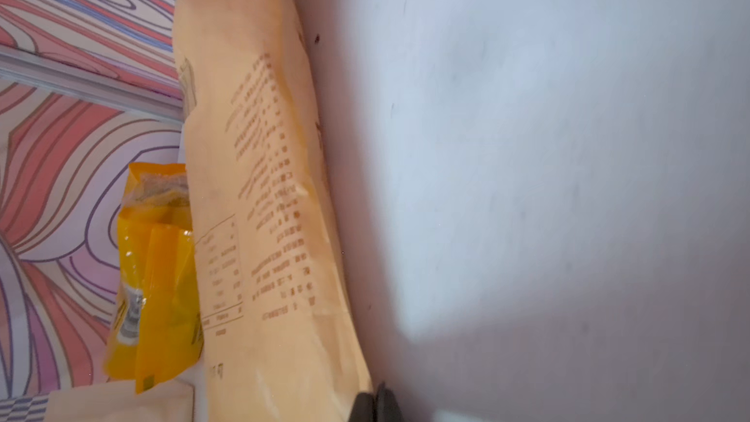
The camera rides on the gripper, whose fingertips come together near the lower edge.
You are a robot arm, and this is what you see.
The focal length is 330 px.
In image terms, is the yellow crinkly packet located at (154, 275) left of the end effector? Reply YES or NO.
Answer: YES
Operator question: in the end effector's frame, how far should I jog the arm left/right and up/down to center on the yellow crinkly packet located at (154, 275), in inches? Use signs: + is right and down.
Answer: -5.8, 1.8
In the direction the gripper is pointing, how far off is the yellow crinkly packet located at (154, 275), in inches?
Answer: 5.1
